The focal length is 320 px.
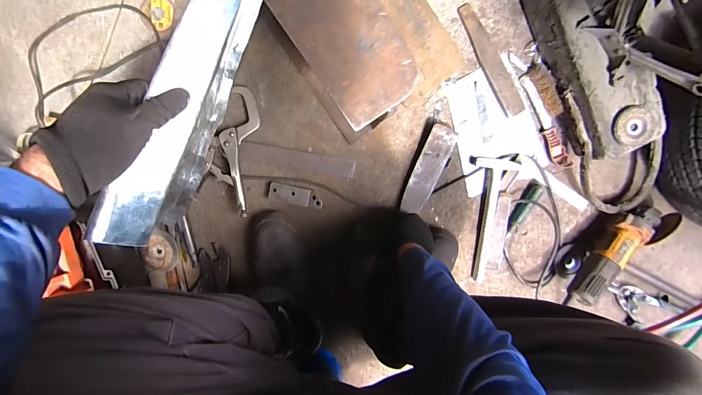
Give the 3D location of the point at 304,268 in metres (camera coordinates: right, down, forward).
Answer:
(-0.092, 0.141, 0.630)

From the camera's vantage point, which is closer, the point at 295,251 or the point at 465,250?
the point at 295,251

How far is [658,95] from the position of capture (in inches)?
24.09

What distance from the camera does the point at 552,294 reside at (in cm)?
77.1

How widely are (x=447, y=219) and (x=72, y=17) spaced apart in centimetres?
89.6

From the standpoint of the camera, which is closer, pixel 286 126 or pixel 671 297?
pixel 286 126

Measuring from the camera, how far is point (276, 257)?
24.75 inches

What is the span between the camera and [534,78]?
683mm

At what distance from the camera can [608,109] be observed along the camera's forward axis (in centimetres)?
60.9

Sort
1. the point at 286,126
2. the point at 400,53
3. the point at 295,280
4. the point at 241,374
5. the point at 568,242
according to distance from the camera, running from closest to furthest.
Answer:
the point at 241,374
the point at 400,53
the point at 295,280
the point at 286,126
the point at 568,242

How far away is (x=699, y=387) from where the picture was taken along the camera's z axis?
10.98 inches

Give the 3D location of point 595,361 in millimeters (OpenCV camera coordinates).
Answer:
(245, 164, 318)

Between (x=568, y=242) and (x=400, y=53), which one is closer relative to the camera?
(x=400, y=53)

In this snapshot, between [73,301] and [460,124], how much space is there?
2.286ft

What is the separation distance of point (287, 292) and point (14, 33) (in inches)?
29.90

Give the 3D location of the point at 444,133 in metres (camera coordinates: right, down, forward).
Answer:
(0.196, -0.135, 0.663)

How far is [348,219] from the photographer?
27.40 inches

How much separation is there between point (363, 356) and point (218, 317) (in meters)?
0.450

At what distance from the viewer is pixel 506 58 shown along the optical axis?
0.689m

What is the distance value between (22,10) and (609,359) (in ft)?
3.618

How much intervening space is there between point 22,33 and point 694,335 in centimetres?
165.2

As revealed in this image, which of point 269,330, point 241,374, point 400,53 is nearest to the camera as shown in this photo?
point 241,374

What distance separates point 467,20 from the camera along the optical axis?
0.658m
